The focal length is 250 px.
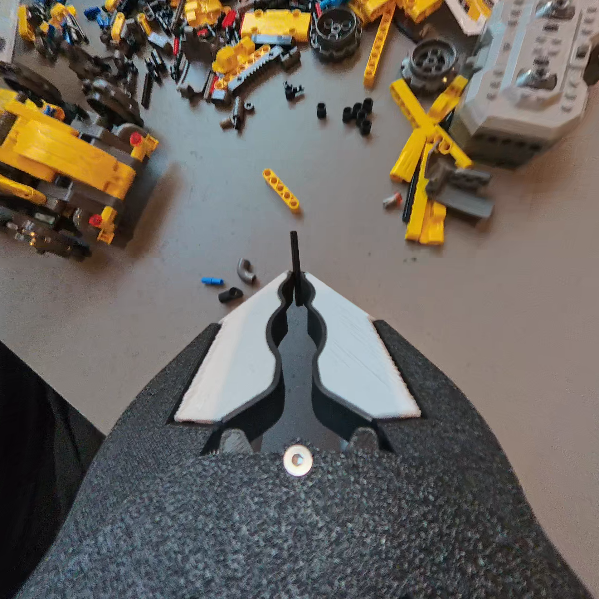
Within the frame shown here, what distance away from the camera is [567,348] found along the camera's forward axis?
15.3 centimetres

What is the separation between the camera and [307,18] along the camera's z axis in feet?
0.666

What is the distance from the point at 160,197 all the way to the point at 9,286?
14.3cm

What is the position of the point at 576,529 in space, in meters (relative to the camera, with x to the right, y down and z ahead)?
(0.152, 0.127, 0.138)

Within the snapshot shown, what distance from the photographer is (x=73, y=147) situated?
16.1 centimetres

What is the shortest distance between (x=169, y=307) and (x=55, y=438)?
23.4cm

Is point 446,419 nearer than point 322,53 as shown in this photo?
Yes

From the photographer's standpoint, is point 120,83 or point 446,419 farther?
point 120,83

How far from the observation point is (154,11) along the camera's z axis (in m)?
0.228

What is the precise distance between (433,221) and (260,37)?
0.674 feet

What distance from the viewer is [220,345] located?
8.5cm

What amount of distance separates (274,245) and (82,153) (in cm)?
13.6

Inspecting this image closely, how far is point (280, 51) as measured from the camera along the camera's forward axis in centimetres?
20.1

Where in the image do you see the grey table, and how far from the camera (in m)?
(454, 308), 0.164 m

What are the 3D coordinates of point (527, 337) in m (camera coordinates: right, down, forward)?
(0.141, 0.024, 0.156)

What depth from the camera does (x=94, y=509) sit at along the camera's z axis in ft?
0.156

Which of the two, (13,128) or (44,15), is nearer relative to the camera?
(13,128)

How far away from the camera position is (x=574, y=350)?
0.152m

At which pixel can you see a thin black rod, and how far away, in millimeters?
(294, 259), 153 millimeters
